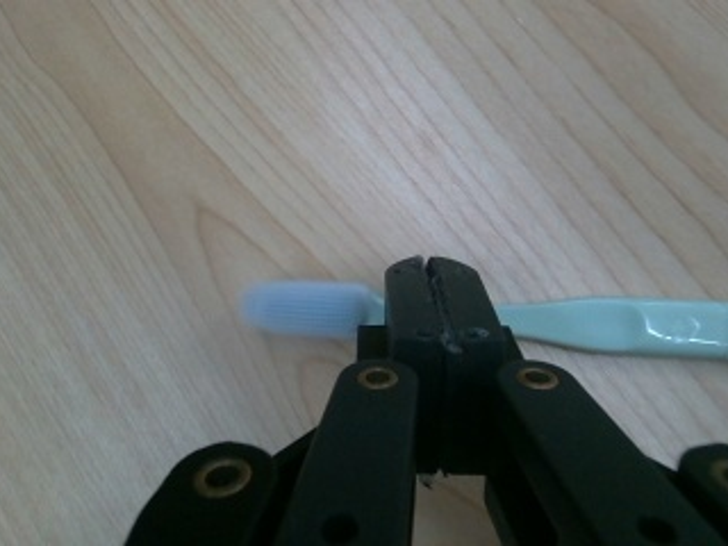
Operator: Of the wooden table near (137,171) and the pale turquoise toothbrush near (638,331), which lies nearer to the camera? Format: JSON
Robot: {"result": "pale turquoise toothbrush"}
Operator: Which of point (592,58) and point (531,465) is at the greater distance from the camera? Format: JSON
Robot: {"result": "point (592,58)"}
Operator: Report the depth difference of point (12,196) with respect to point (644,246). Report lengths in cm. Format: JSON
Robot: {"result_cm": 2.2}
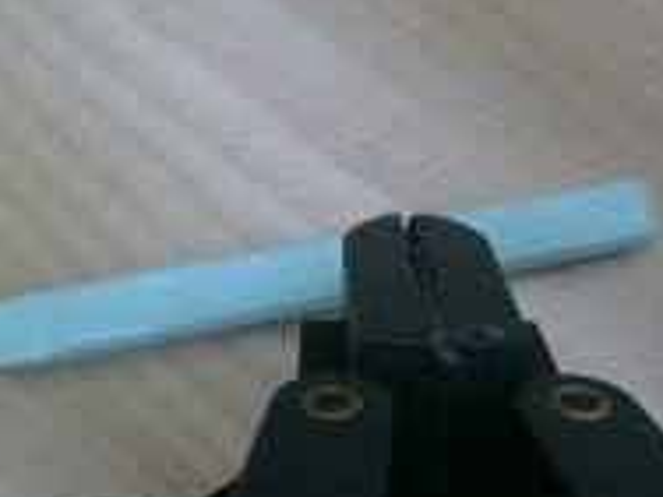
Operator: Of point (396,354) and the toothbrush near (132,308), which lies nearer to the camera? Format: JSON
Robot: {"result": "point (396,354)"}
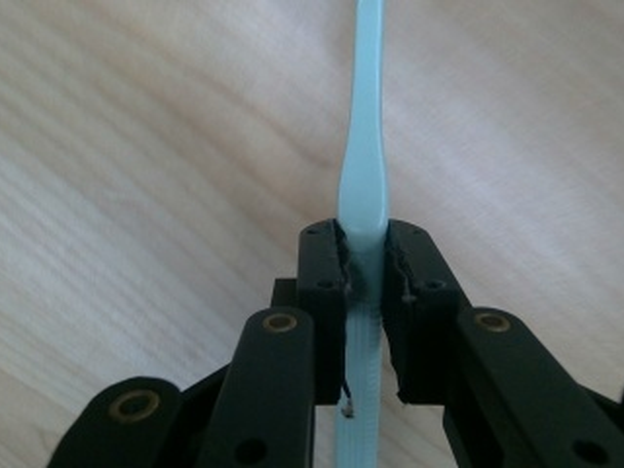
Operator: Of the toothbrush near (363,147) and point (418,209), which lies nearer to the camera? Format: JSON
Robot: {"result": "toothbrush near (363,147)"}
